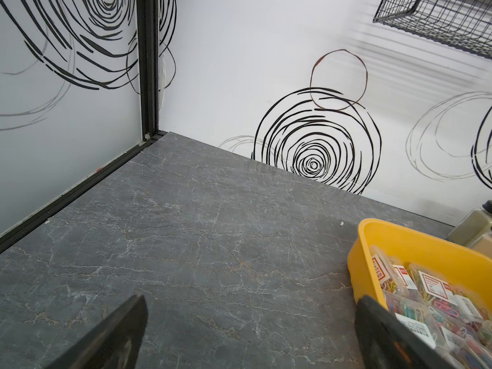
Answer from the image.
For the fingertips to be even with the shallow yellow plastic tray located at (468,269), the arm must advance 18.4 cm.
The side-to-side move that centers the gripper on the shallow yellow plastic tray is 34.4 cm to the right.
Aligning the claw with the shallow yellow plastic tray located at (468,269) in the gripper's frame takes 34.4 cm to the right and 18.6 cm down.
